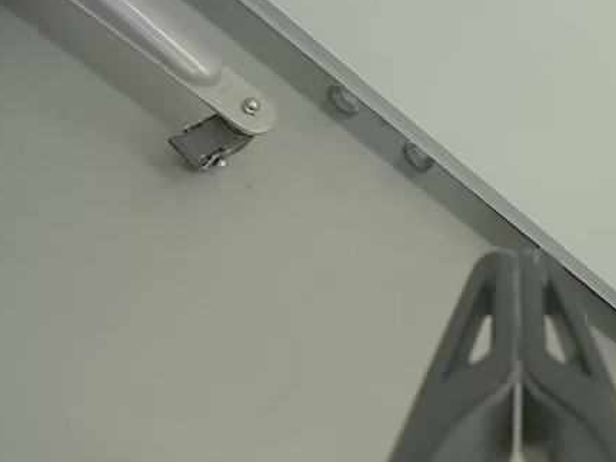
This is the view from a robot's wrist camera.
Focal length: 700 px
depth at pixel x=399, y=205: 75.6cm
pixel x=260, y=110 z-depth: 61.4cm
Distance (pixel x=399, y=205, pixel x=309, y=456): 29.6cm
